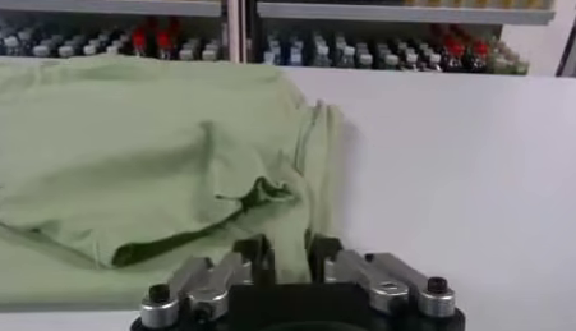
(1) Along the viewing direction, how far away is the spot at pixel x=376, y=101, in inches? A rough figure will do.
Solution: Looks like 16 in.
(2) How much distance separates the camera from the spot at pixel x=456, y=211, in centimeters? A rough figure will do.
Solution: Approximately 27 cm.
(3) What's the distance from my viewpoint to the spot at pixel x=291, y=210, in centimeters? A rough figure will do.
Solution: It's 25 cm away.
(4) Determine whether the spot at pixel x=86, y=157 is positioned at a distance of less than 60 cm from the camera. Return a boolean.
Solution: True
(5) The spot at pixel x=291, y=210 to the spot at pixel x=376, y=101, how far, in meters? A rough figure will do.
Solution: Approximately 0.21 m.
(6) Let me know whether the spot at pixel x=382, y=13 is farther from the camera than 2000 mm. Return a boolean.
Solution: False
